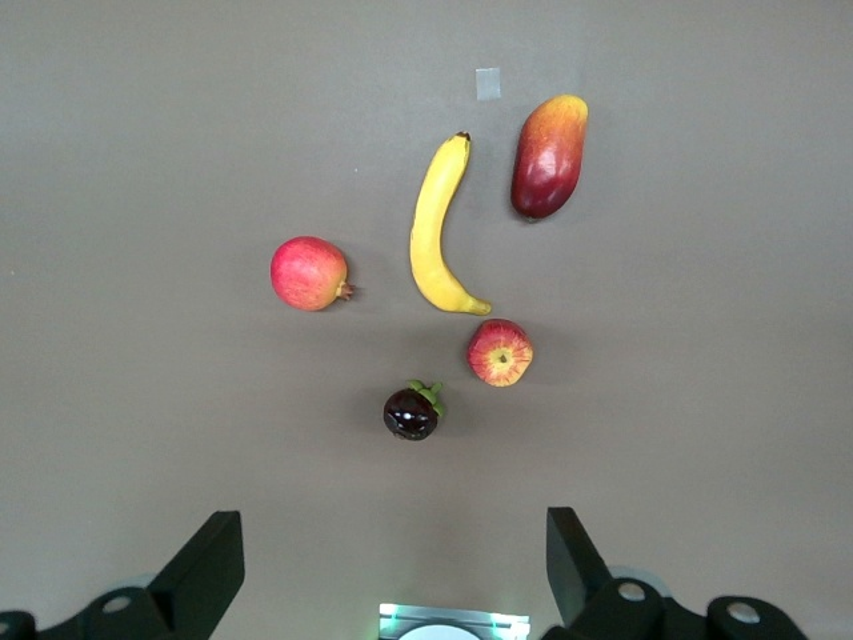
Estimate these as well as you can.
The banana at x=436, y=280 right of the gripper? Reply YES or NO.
YES
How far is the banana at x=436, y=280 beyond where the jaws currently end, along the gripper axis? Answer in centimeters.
38.6
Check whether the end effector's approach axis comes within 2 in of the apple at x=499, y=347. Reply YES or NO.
NO
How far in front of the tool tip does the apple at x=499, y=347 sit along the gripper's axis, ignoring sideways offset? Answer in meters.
0.366
